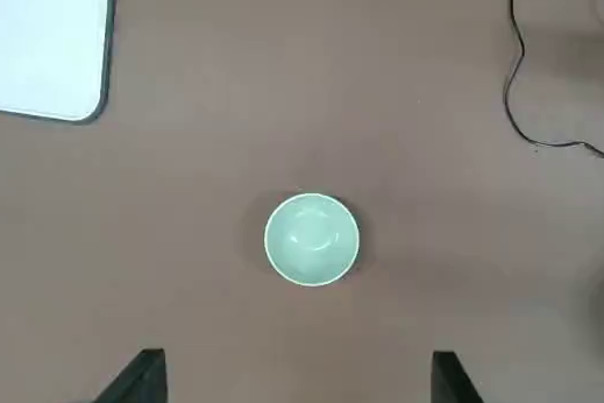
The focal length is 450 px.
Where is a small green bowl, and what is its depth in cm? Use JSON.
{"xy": [312, 233], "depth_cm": 62.3}
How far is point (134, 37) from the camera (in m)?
0.594
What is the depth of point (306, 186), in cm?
62.0
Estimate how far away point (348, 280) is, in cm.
63.8
